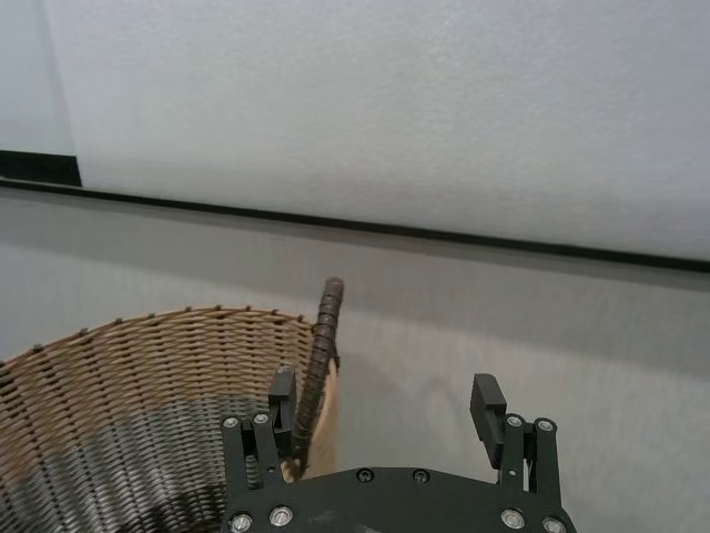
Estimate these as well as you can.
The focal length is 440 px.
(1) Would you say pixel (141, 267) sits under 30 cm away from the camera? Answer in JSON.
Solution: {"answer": false}
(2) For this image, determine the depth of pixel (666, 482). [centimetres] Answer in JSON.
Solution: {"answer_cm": 50.5}
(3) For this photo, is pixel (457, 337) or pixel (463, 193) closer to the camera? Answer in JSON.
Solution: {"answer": "pixel (463, 193)"}
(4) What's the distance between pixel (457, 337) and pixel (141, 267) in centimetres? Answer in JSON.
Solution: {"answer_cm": 50.4}
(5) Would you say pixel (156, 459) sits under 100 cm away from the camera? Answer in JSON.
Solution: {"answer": true}
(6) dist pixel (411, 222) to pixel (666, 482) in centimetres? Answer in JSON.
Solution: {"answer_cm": 42.5}
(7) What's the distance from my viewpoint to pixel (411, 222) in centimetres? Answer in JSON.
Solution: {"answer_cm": 49.0}
